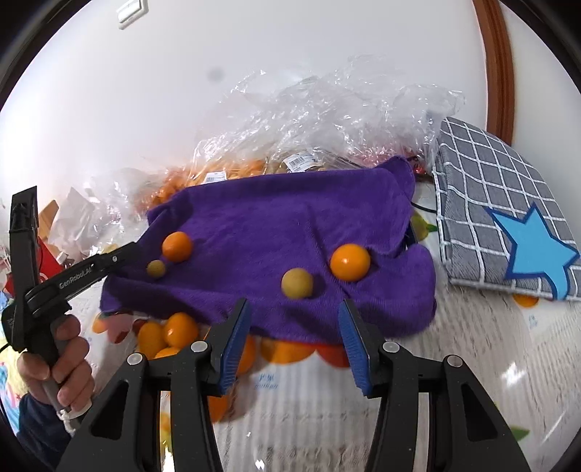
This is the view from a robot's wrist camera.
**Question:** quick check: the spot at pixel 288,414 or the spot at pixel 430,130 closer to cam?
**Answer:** The spot at pixel 288,414 is in front.

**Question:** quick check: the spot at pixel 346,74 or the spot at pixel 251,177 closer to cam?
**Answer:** The spot at pixel 346,74 is in front.

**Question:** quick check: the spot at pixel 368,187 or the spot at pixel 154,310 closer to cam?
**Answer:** The spot at pixel 154,310 is in front.

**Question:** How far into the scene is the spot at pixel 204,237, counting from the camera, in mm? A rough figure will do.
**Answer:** The depth is 281 mm.

